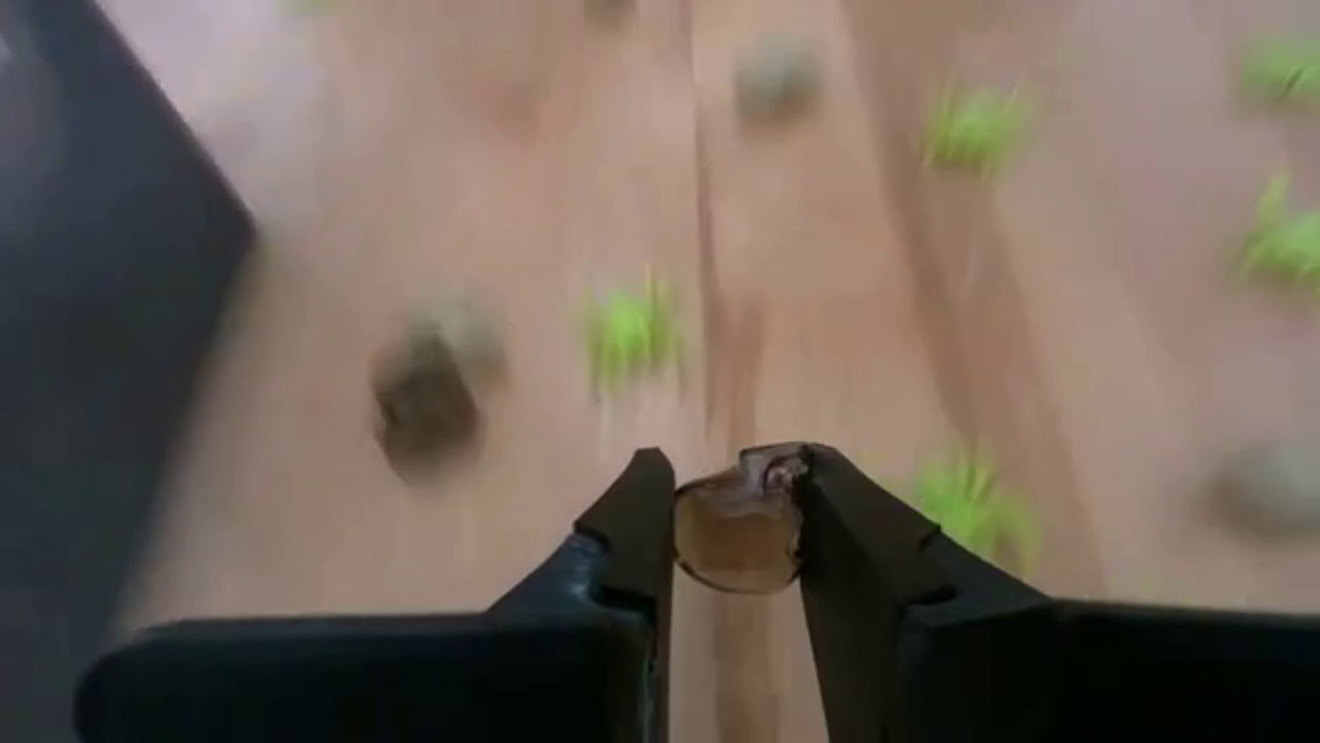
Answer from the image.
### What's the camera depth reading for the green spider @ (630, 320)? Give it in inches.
6.2 inches

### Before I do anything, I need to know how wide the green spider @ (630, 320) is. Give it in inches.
0.8 inches

